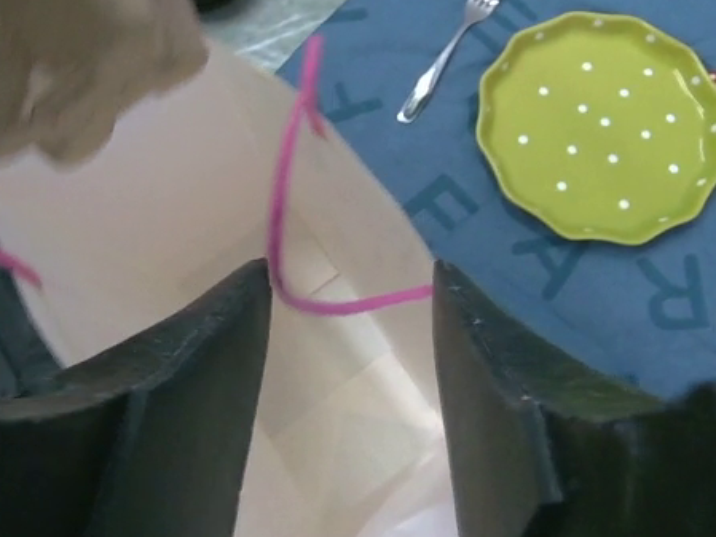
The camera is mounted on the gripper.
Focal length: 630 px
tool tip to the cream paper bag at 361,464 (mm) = 338
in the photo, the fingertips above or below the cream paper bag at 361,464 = above
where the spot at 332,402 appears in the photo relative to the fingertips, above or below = below
